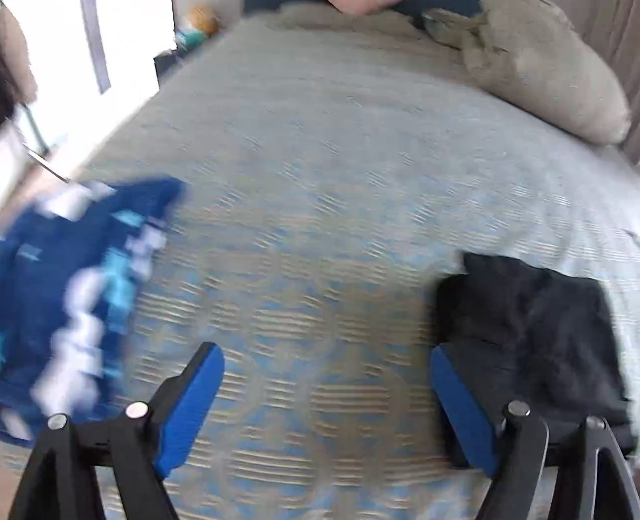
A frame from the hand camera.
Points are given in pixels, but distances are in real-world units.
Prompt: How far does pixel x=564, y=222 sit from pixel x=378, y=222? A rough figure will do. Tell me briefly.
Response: Approximately 14 inches.

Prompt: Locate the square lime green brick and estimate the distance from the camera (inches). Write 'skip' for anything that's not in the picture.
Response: skip

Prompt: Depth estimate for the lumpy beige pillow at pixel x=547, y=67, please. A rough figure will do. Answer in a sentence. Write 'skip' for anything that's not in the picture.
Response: I'd estimate 23 inches.

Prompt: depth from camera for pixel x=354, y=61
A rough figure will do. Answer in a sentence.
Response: The camera is 30 inches from pixel x=354, y=61.

